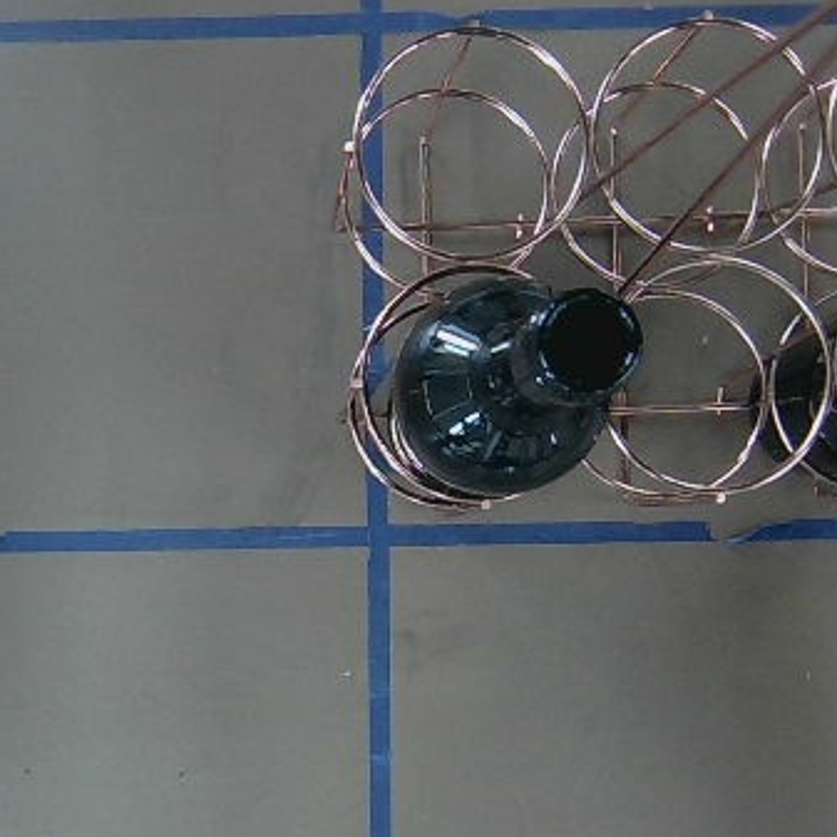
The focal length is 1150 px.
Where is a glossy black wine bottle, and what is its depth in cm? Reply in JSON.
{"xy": [512, 366], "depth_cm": 30.4}
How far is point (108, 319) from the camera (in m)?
0.535
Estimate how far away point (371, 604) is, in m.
0.534
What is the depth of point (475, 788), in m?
0.533
